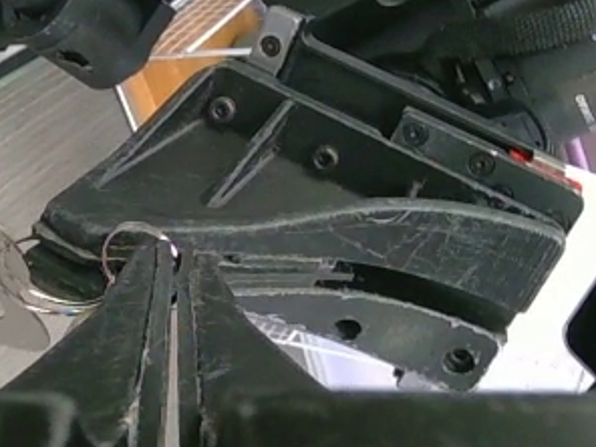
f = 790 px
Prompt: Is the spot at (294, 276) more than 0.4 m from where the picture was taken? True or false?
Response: False.

